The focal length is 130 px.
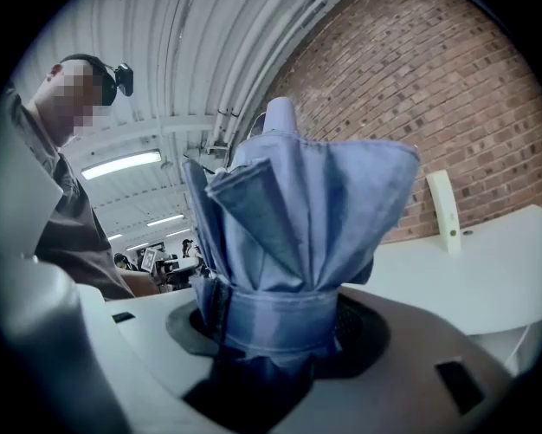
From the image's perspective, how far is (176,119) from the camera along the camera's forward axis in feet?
4.21

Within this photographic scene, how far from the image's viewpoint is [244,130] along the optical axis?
5.570ft

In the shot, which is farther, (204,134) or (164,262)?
(204,134)

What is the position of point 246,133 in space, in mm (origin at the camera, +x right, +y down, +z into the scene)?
(-360, -1197, 1693)

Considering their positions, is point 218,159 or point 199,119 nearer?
point 199,119

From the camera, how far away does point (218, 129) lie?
1.43 meters

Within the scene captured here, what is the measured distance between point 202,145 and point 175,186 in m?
1.52

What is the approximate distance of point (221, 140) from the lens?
5.985ft

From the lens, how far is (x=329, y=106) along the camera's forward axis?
0.71 meters

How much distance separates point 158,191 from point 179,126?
218.2 cm

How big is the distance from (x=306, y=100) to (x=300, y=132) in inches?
11.04

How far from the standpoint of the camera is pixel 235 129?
153.5 cm

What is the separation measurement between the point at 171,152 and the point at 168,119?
761mm

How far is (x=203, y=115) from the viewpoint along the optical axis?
147.4 centimetres

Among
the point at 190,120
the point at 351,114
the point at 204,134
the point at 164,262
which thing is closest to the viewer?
the point at 164,262

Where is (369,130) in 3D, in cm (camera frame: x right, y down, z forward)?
(57.5, -51.5, 57.7)

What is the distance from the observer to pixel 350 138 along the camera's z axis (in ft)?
2.26

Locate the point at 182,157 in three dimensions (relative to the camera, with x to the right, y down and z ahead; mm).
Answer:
(-1697, -1141, 2116)

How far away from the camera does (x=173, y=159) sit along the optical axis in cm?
205.9

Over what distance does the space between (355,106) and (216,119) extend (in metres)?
1.77

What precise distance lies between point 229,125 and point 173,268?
1.75 meters

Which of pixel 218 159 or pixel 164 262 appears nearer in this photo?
pixel 164 262

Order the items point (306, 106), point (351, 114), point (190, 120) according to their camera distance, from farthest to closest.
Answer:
point (190, 120) > point (306, 106) > point (351, 114)
